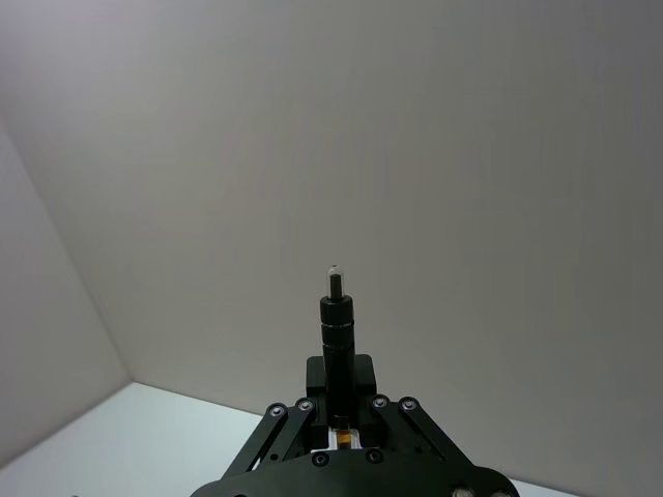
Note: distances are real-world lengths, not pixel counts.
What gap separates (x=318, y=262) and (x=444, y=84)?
0.213 m

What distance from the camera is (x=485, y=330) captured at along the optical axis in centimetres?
34.7

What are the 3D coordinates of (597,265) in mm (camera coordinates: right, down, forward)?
(184, 11, 277)

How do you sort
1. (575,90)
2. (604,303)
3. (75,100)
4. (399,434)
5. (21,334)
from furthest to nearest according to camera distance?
(21,334) > (75,100) > (604,303) > (575,90) > (399,434)

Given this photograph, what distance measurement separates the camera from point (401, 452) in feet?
0.351

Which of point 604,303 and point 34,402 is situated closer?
point 604,303

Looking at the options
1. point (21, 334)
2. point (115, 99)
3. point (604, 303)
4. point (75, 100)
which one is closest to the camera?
point (604, 303)

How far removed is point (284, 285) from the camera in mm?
472

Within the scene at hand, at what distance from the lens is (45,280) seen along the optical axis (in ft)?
2.599

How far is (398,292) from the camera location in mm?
383

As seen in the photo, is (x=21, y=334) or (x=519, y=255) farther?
(x=21, y=334)

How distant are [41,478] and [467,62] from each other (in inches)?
33.67

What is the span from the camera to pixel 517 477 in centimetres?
38.9

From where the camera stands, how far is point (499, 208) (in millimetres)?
299

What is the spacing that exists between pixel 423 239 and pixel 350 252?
78mm

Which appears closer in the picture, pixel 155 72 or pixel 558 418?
pixel 558 418

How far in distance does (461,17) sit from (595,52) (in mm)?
82

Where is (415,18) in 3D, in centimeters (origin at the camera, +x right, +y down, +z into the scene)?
(5.9, -15.8, 27.7)

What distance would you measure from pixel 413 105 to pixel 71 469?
2.493 ft

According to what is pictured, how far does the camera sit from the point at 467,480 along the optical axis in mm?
94

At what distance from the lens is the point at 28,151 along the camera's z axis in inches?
28.97

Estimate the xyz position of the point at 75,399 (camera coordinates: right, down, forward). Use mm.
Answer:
(-509, 301, 809)

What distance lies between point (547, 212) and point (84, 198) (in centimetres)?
69.2
